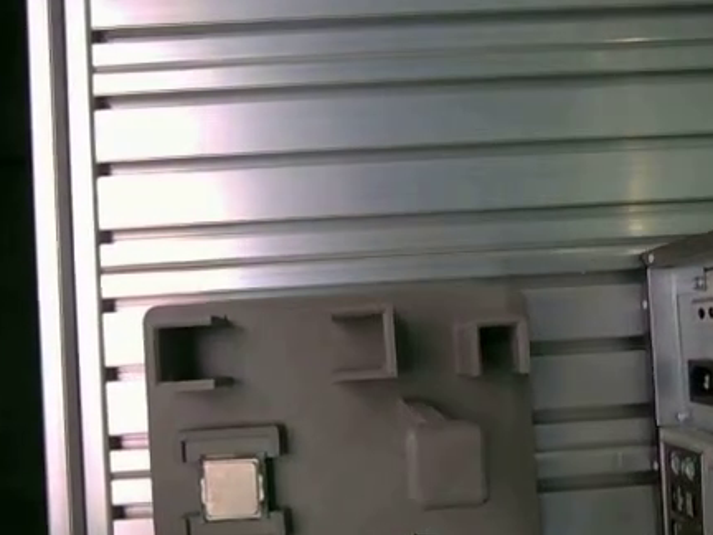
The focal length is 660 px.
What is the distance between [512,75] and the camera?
1.320 feet

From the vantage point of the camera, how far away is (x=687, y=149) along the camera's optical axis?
0.398 m

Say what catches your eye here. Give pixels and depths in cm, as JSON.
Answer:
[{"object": "cpu", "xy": [233, 486], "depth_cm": 35.1}, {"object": "fixture", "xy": [347, 413], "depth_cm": 37.0}]

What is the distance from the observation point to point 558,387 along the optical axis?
14.99 inches

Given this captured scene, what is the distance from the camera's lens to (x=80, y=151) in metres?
0.393

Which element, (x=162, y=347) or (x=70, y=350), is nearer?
(x=162, y=347)

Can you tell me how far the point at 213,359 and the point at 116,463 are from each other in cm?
8.4

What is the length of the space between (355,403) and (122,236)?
0.554ft

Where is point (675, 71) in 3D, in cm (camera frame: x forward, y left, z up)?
(40.4, -19.4, 11.8)

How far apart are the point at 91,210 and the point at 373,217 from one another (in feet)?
0.546

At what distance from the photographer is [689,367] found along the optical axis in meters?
0.355

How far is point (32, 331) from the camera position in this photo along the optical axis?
4.044ft

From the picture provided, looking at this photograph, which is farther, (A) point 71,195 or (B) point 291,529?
(A) point 71,195

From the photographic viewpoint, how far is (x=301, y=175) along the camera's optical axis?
15.49 inches

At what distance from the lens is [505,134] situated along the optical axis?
0.398 meters

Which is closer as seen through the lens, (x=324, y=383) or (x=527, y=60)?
(x=324, y=383)

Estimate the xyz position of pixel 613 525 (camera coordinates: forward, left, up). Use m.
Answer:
(0.371, -0.151, -0.152)

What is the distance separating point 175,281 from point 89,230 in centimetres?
5.9
